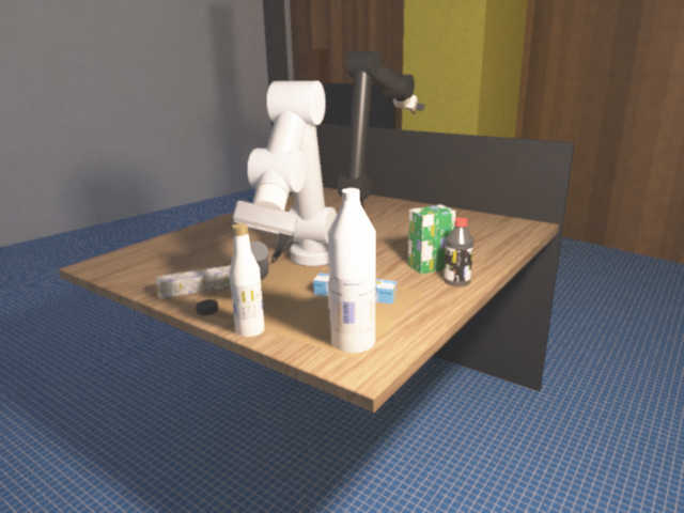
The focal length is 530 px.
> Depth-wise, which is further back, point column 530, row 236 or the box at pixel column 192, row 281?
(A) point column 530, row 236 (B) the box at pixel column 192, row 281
A
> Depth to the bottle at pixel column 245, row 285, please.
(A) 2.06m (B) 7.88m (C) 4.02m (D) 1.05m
D
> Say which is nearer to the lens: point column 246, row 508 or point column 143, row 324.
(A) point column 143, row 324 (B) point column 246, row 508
B
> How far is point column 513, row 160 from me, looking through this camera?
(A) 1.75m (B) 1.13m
A
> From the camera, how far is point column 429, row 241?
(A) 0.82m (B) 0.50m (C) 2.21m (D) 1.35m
D
